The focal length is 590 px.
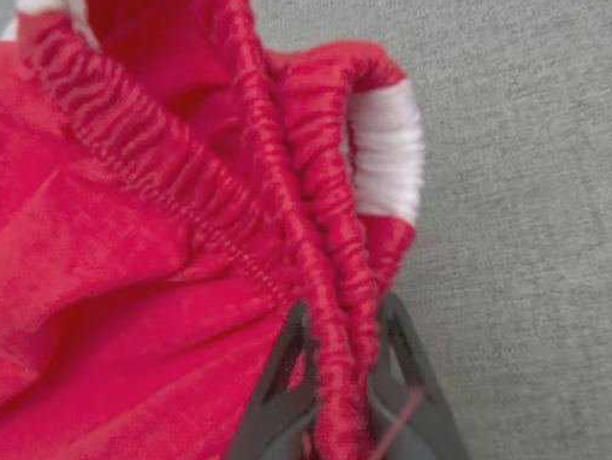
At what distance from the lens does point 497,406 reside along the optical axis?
12.2 centimetres

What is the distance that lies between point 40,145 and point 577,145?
116mm

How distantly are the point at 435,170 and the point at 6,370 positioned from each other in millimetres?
114

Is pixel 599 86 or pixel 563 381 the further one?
pixel 599 86

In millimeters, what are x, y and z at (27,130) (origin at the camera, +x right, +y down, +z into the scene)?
(-51, -18, 113)

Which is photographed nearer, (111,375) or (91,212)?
(91,212)

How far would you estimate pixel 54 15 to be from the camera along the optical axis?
0.088m

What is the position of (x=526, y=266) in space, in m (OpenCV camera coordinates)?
(0.050, 0.008, 0.130)

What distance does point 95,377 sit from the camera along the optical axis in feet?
0.467

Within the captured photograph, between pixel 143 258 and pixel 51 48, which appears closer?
pixel 51 48

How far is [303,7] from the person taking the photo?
194mm

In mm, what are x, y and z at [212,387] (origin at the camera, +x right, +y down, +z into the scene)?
(-21, 35, 131)

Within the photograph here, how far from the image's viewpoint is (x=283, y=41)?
191 mm

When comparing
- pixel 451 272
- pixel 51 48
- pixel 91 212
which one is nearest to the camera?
pixel 51 48

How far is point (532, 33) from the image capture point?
0.154 m

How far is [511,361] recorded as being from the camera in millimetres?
124

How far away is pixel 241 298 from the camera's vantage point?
128 millimetres

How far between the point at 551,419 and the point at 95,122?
0.103 metres

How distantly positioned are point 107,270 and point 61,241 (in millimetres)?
10

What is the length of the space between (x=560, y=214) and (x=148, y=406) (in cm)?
10.3

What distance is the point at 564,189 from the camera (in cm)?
13.4

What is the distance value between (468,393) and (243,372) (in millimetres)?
49

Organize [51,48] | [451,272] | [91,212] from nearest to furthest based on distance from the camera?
[51,48] < [91,212] < [451,272]
